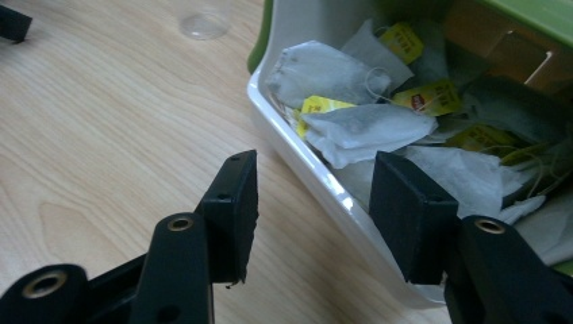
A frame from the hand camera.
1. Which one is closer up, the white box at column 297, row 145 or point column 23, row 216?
the white box at column 297, row 145
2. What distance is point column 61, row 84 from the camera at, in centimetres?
22.7 cm
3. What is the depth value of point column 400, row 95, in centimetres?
16.7 cm
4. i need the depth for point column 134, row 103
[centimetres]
22.2 cm
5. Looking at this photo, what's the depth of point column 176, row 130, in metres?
0.210 m
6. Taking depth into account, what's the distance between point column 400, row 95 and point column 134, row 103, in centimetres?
18.9 cm
